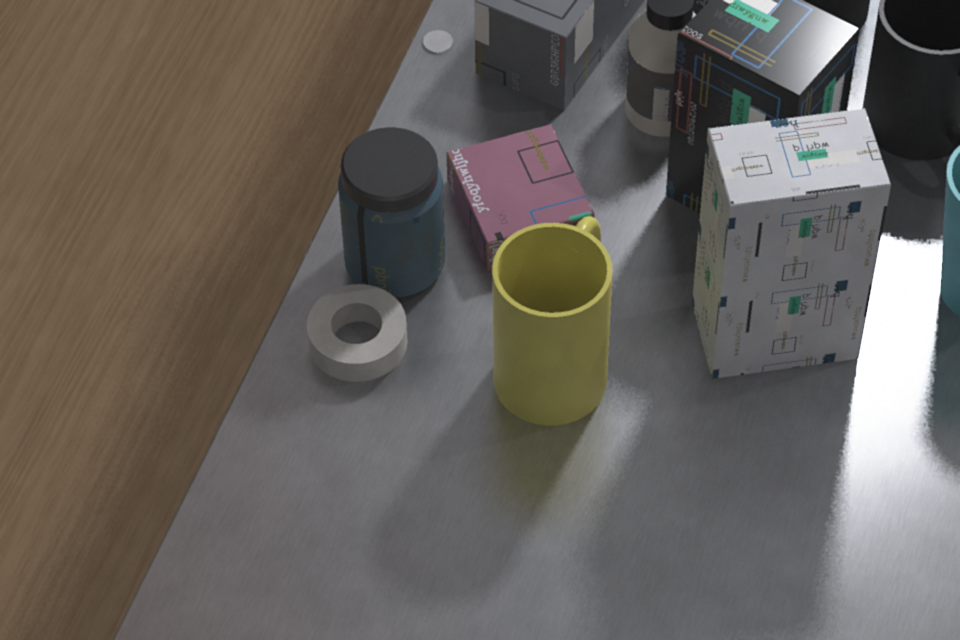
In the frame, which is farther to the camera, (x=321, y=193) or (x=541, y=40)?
(x=321, y=193)

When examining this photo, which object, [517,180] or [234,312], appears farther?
[234,312]

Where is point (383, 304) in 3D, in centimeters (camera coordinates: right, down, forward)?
(-6.0, -1.0, 159.0)

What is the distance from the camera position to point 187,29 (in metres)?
2.801

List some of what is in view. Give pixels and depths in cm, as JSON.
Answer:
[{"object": "box", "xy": [514, 187], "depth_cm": 163.3}]

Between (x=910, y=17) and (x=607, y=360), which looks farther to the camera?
(x=910, y=17)

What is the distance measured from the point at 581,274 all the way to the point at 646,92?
185 mm

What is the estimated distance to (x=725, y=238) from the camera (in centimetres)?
147.0

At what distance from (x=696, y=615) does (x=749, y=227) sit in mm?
226

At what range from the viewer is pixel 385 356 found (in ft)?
5.143

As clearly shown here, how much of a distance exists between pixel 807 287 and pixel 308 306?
31.9cm

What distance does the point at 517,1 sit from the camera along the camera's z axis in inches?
65.92

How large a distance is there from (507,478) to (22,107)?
4.404ft

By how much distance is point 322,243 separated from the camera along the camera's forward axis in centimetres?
164.5

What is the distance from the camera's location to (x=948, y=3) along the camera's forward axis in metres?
1.661

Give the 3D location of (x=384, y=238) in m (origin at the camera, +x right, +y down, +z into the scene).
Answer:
(-0.059, -0.050, 1.563)

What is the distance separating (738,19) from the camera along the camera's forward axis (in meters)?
1.550

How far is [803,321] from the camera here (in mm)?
1543
